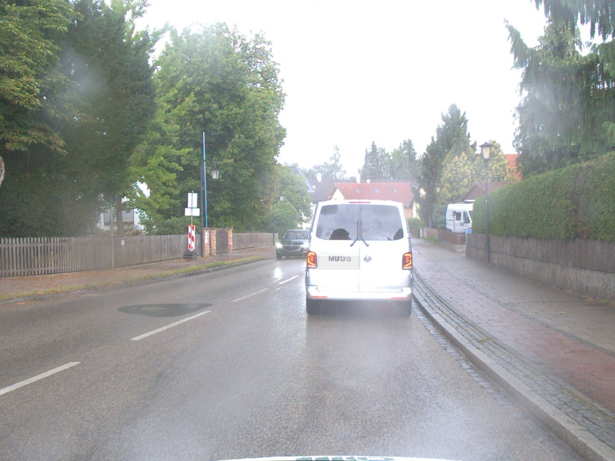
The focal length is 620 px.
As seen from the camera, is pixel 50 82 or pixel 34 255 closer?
pixel 50 82

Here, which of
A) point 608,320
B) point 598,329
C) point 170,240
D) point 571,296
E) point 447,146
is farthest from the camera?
point 447,146

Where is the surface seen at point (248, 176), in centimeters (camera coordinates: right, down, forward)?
(-380, -332, 4021)

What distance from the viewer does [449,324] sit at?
9438 millimetres

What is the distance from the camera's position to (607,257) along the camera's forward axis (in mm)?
11330

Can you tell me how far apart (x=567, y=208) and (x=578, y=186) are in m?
0.69

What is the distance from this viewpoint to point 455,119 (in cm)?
5281

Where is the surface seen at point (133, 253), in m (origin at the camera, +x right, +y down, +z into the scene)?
(-6.14, 0.78, 22.03)

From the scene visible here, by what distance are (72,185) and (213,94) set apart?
19.8m

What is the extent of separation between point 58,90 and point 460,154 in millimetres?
39477

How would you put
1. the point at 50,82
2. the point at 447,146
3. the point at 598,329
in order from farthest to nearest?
the point at 447,146 > the point at 50,82 > the point at 598,329

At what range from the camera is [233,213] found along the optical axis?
3873 centimetres

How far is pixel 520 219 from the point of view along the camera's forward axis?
17119 mm

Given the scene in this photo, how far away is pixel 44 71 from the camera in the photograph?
47.6 feet

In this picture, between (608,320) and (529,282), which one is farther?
(529,282)

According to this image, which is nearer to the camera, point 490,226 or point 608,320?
point 608,320

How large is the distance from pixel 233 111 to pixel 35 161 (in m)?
19.8

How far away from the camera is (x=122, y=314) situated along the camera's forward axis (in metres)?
10.7

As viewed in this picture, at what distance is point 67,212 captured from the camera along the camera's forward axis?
59.3 feet

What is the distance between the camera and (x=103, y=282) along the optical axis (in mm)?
15014

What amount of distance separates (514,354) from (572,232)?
692 centimetres

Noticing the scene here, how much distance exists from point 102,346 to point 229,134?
99.7 feet

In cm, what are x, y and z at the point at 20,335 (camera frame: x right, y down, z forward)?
(-398, 139, 863)
